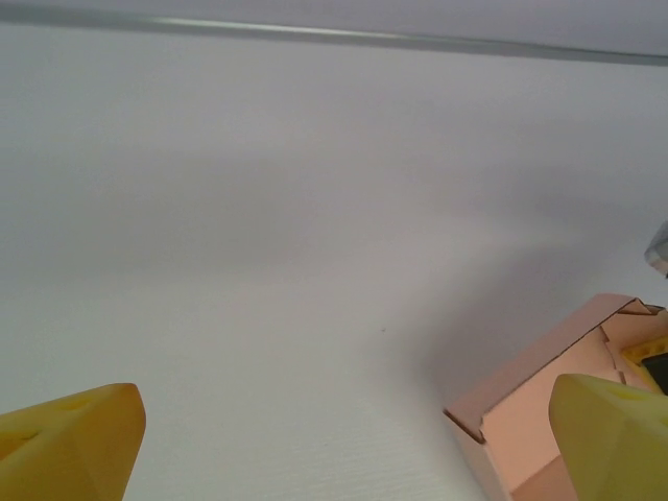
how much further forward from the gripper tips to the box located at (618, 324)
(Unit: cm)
about 15.3 cm

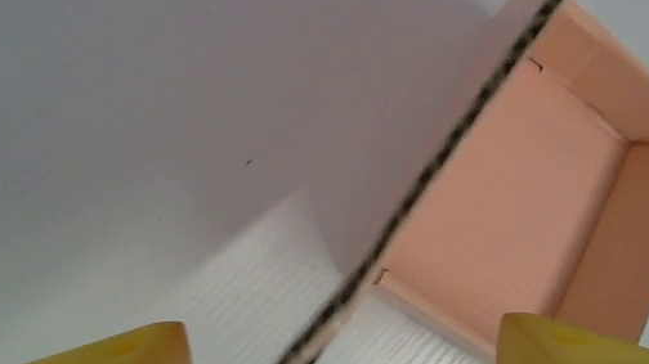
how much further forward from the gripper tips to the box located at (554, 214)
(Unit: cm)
about 14.8 cm

